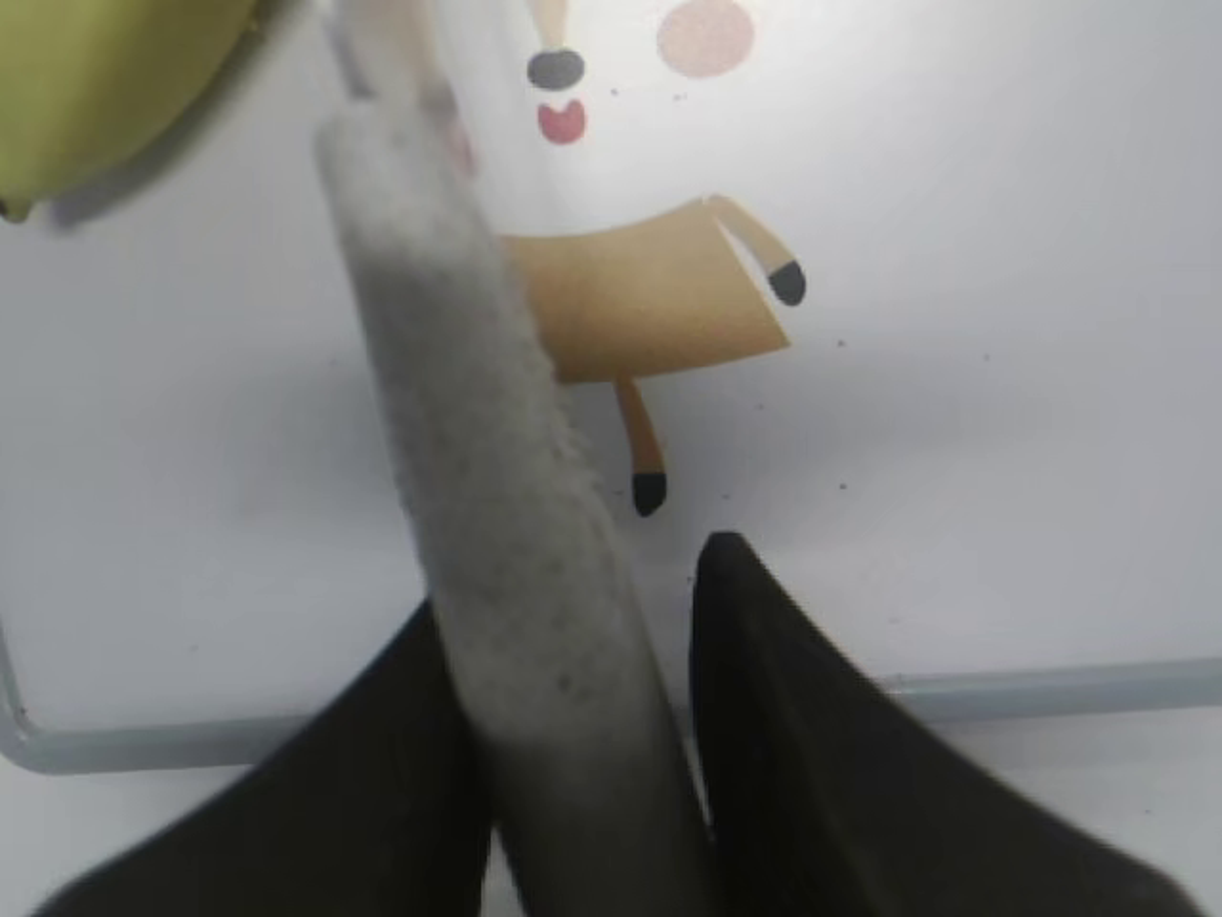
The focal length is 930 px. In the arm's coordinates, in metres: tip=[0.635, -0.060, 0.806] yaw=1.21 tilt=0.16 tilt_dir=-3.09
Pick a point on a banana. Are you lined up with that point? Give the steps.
Banana: at (100, 75)
Spot straight below the gripper: (605, 620)
Offset right in the picture ≈ -0.064 m
Offset up in the picture ≈ 0.067 m
Picture right, in the arm's axes = (cos(yaw), sin(yaw)) = (cos(1.21), sin(1.21)) = (0.353, 0.936)
Picture up, in the arm's axes = (-sin(yaw), cos(yaw)) = (-0.936, 0.353)
Move = offset right × picture right + offset up × picture up = -0.064 × (0.353, 0.936) + 0.067 × (-0.936, 0.353) = (-0.085, -0.036) m
Target = tip + move = (0.635, -0.060) + (-0.085, -0.036) = (0.550, -0.096) m
Distance to move = √((-0.085)² + (-0.036)²) = 0.092 m
Lined up (within 0.02 m)? 0.092 ≥ 0.02, so no
